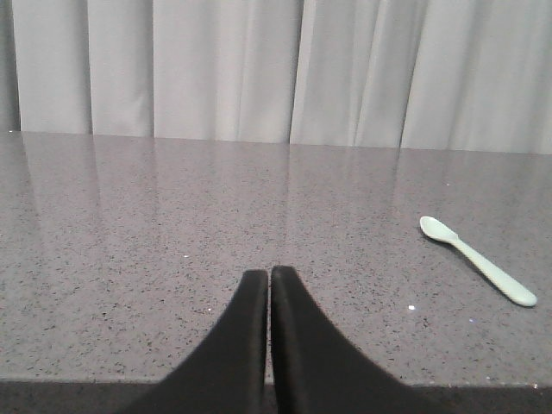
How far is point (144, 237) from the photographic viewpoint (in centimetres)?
43.9

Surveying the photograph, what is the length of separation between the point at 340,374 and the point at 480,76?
92.9cm

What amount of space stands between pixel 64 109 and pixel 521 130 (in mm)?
915

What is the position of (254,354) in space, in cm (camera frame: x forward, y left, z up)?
(7.6, 0.2, -2.9)

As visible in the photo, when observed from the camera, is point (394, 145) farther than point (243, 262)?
Yes

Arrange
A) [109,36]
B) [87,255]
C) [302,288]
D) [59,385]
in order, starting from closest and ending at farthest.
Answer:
[302,288] → [59,385] → [87,255] → [109,36]

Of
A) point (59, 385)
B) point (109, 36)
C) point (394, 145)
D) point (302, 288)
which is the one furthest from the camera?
point (394, 145)

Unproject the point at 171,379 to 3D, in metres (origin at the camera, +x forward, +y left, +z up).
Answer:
(0.068, 0.015, -0.030)

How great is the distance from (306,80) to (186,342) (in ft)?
2.06

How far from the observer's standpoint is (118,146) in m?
0.77

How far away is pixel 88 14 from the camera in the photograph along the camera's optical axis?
2.537 feet

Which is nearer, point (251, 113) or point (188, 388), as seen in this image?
point (188, 388)

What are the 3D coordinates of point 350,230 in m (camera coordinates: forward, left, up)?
(0.482, -0.095, -0.046)

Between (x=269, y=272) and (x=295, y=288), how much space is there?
286 millimetres

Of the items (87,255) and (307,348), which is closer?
(307,348)

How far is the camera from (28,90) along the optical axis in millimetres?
821

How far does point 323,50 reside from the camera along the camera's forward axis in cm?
81.2

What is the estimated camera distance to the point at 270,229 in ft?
1.55

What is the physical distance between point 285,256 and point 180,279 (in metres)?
0.10

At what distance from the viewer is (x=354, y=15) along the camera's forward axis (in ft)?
2.66

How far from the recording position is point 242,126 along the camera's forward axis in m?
0.86

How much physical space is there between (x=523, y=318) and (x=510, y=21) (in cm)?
70.1

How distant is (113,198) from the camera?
53.6 centimetres
